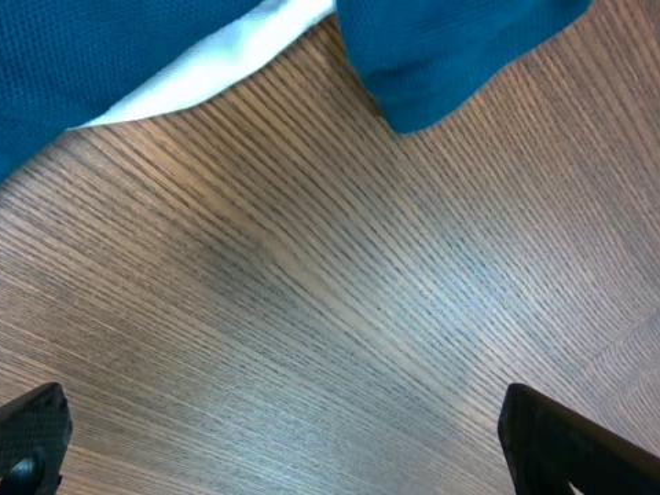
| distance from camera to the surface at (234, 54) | 10.3cm |
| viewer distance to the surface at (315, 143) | 12.8cm |
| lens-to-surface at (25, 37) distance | 7.7cm |
